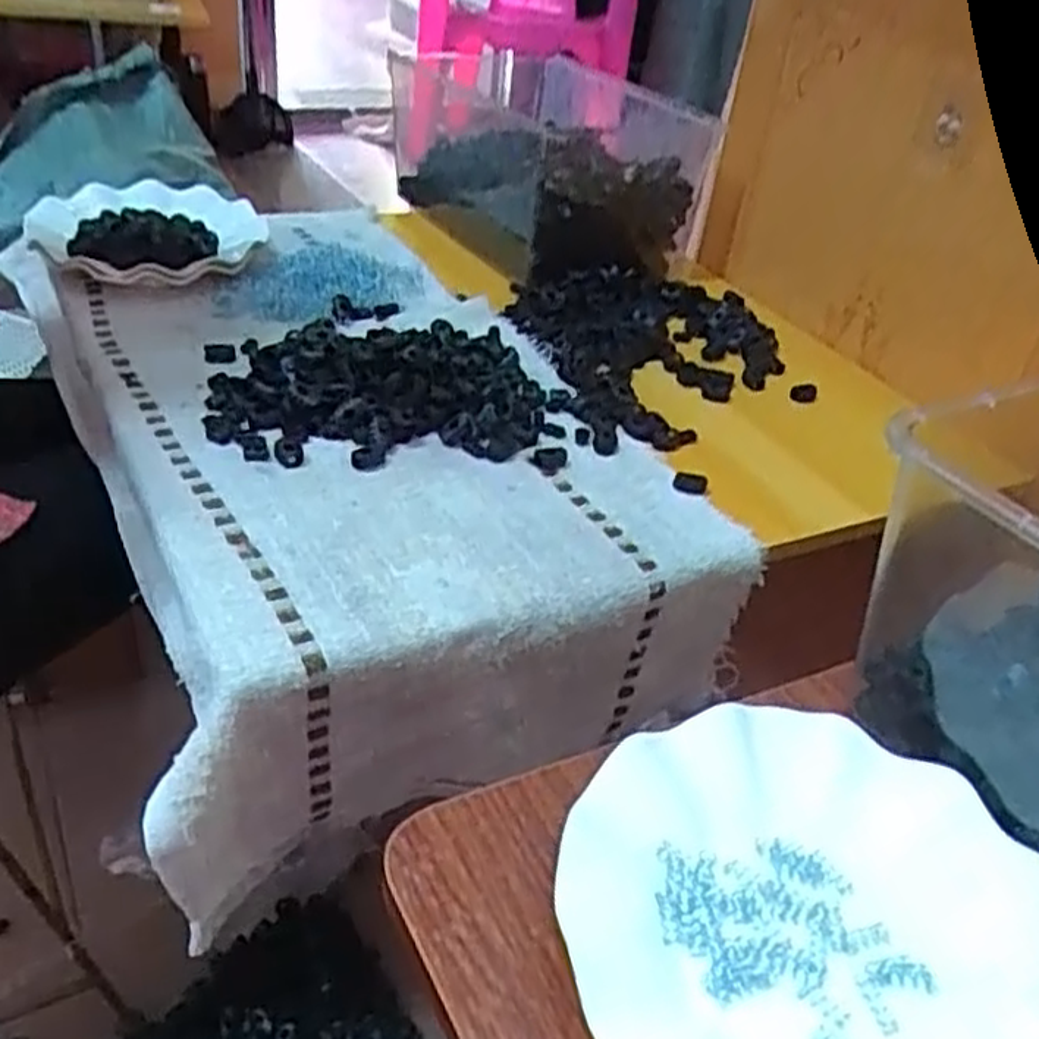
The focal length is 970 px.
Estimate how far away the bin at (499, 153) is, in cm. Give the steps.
Edge pixels: (392, 131), (720, 144)
Real span ≈ 33.3 cm
Span in pixels = √((720 − 392)² + (144 − 131)²) = 328 px
Distance = focal length × real span / span in pixels = 970 × 33.3 / 328 = 98.5 cm
